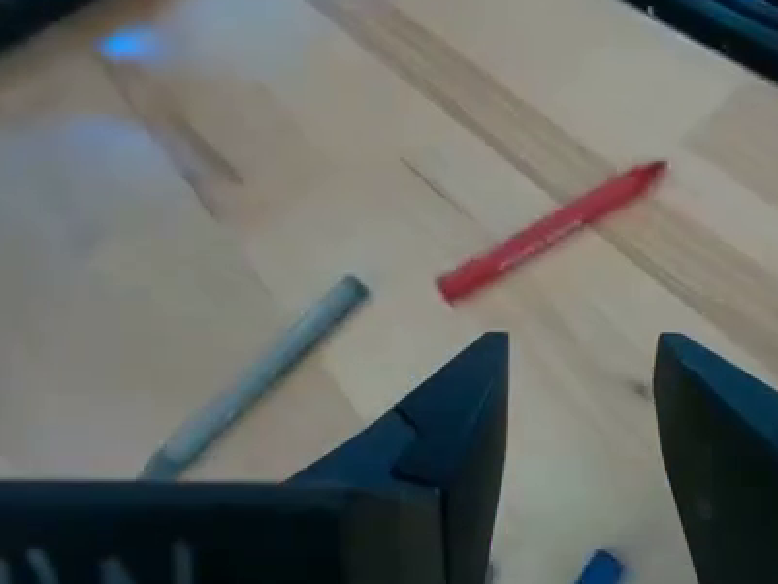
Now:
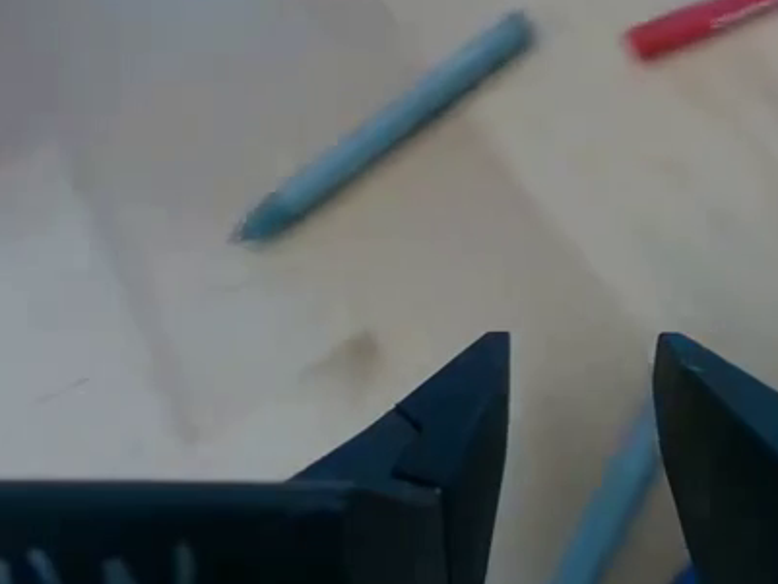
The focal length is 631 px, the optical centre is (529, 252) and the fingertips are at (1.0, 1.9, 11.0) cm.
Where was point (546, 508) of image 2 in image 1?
out of view
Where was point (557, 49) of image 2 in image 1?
[387, 297]
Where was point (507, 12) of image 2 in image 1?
[343, 275]
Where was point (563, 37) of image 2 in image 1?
[390, 288]
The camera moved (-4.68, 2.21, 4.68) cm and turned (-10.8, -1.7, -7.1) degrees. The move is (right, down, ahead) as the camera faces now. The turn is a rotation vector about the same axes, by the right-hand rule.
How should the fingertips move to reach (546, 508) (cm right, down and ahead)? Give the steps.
In image 1: out of view, so can't triangulate
Depth ≈ 12.1 cm
Right of the camera = (x - centre x) × depth / focal length = (546 - 529) × 12.1 / 631 = 0.3 cm
Down from the camera = (y - centre y) × depth / focal length = (508 - 252) × 12.1 / 631 = 4.9 cm
From the fingertips = (right, down, depth) - fingertips = (0.3, 4.9, 12.1) - (1.0, 1.9, 11.0) = (-0.7, 3.0, 1.1) cm
Between the fingers? no
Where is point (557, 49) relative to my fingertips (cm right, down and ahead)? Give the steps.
In image 1: (387, 297)
Lens distortion: small
With the camera's turn undone = (387, 297) rotated by (10.8, 1.7, 7.1) degrees = (409, 161)
Disparity in x = 409 - 557 = -148 px
Pixels from centre = 409 - 529 = -120 px
Depth = (focal length × move right - pixels from centre × move ahead) / disparity = (631 × (-4.68) - (-120) × 4.68) / (-148) = (-2953.08 - (-561.6)) / (-148) = -2391.48 / (-148) = 16.2 cm
Right of the camera = (x - centre x) × depth / focal length = (557 - 529) × 16.2 / 631 = 0.7 cm
Down from the camera = (y - centre y) × depth / focal length = (49 - 252) × 16.2 / 631 = -5.2 cm
From the fingertips = (right, down, depth) - fingertips = (0.7, -5.2, 16.2) - (1.0, 1.9, 11.0) = (-0.3, -7.1, 5.2) cm
Between the fingers? no
